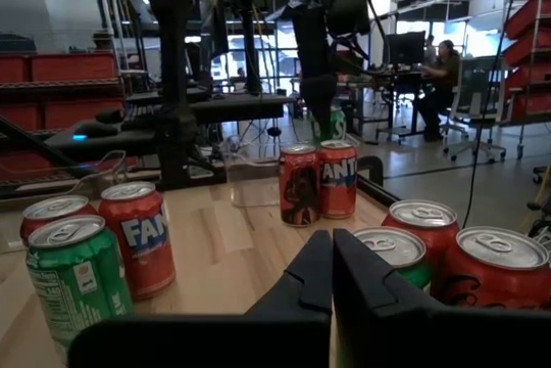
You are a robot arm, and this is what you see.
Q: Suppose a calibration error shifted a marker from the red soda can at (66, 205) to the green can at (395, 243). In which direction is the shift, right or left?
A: Right
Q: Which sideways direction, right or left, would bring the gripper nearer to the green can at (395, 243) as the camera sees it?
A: Right
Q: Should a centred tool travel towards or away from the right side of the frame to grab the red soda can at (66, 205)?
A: Away from
